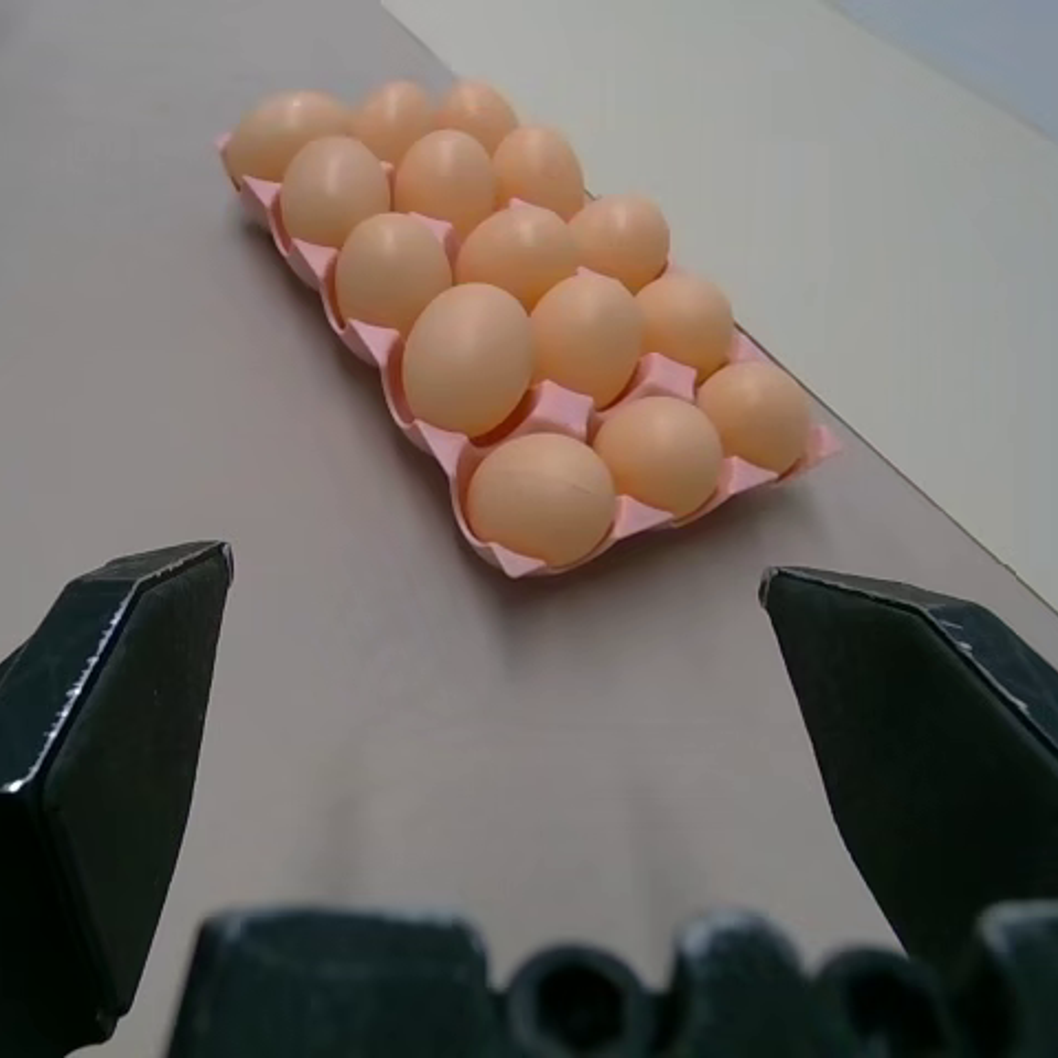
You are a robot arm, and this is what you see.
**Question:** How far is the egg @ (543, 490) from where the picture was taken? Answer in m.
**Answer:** Approx. 0.247 m.

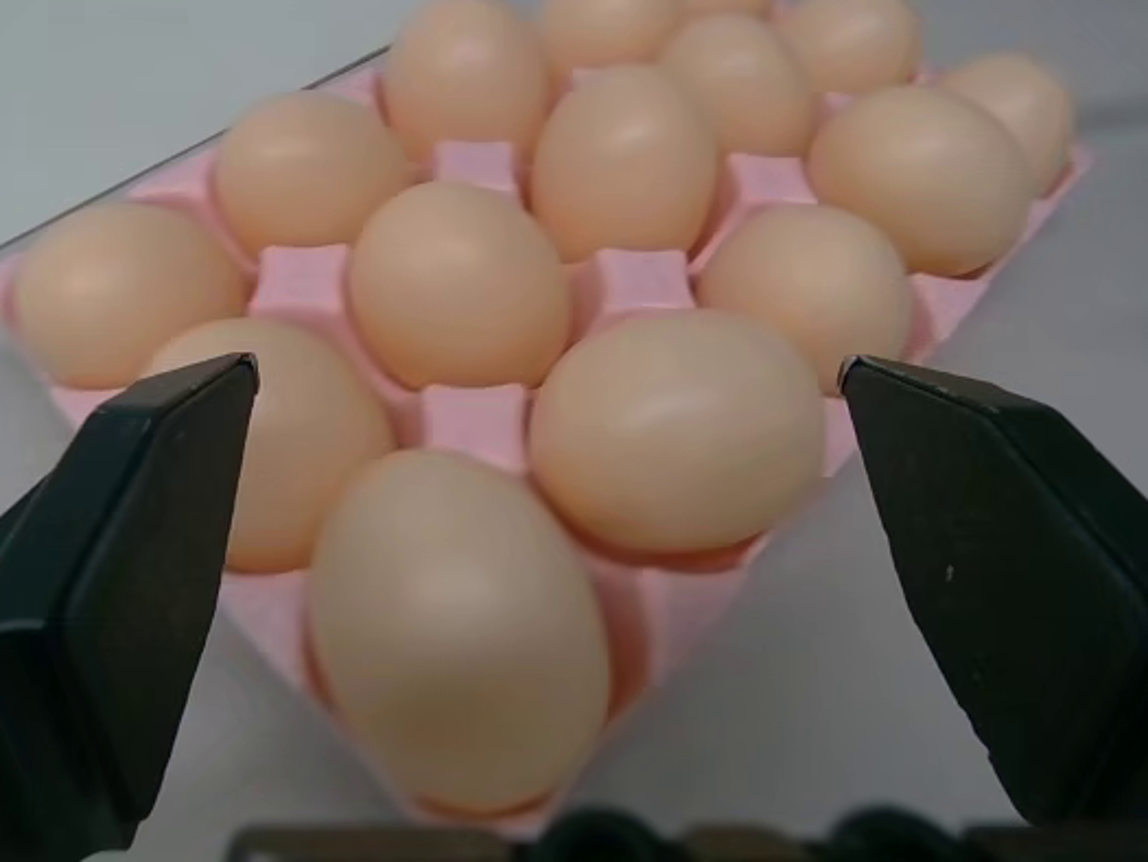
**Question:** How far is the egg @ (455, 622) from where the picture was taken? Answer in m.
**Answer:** Approx. 0.112 m.

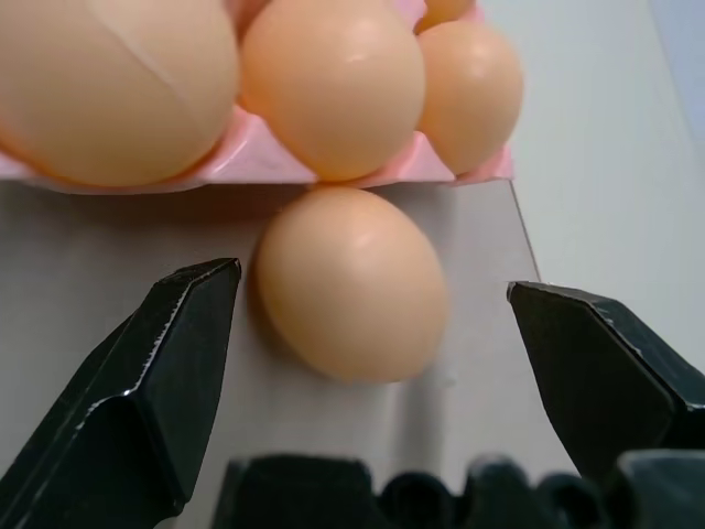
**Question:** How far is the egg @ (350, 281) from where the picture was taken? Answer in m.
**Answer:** Approx. 0.088 m.

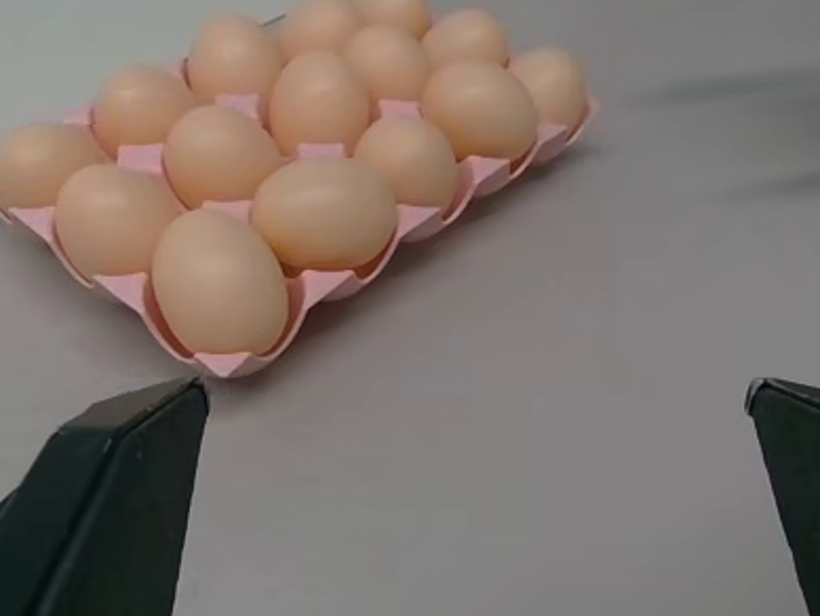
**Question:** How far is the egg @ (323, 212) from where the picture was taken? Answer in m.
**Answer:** Approx. 0.269 m.

